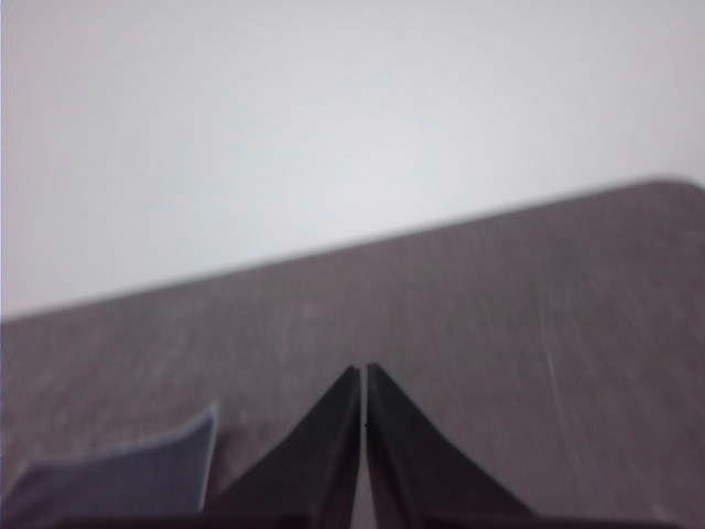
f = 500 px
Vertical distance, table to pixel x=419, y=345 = 0.0cm
